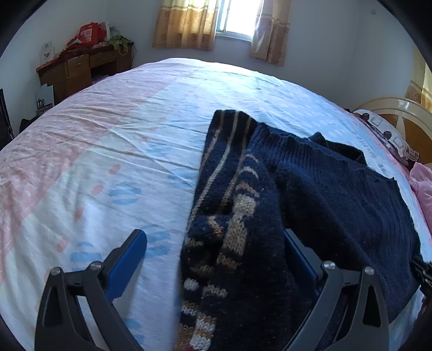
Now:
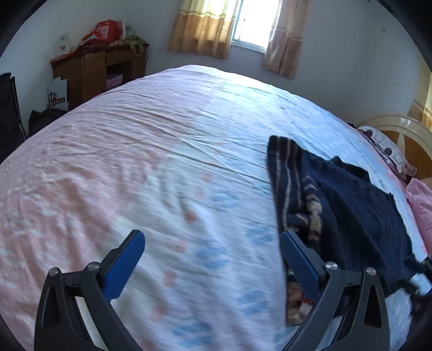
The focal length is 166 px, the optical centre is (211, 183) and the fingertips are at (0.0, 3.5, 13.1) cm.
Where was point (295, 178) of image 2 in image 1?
[236, 161]
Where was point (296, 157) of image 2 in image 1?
[247, 133]
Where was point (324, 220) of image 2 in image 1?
[253, 230]
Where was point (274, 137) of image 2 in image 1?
[219, 111]
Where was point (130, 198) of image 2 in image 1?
[42, 196]
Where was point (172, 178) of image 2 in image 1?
[80, 172]
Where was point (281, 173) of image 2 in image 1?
[210, 154]
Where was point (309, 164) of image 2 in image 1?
[265, 140]
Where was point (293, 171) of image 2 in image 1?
[238, 151]
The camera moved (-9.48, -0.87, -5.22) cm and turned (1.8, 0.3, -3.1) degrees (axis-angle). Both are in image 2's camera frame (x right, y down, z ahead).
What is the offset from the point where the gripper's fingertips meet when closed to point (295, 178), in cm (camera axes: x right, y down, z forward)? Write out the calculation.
Match in image 1: (236, 161)
Lens distortion: too large to triangulate
Depth by eye ≈ 20.6 cm
Right of the camera ≈ 11.5 cm
Down from the camera ≈ -0.7 cm
From the fingertips = (right, down, depth) − fingertips = (11.5, -0.7, 20.6) − (0.0, 3.5, 13.1) = (11.5, -4.2, 7.5) cm
Would the fingertips close on that exact spot? no
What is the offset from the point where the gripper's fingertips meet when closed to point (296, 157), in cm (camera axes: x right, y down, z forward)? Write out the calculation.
Match in image 1: (247, 133)
Lens distortion: too large to triangulate
Depth by eye ≈ 24.3 cm
Right of the camera ≈ 13.9 cm
Down from the camera ≈ -4.3 cm
From the fingertips = (right, down, depth) − fingertips = (13.9, -4.3, 24.3) − (0.0, 3.5, 13.1) = (13.9, -7.8, 11.2) cm
Would the fingertips close on that exact spot? no
